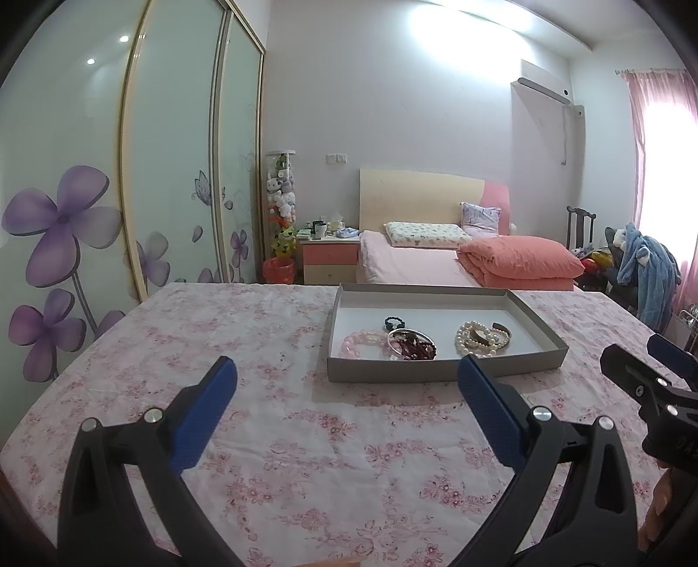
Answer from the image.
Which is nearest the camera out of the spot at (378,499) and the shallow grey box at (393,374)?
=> The spot at (378,499) is nearer the lens.
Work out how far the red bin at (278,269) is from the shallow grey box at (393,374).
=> The distance is about 1.85m.
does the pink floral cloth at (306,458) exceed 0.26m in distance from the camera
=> No
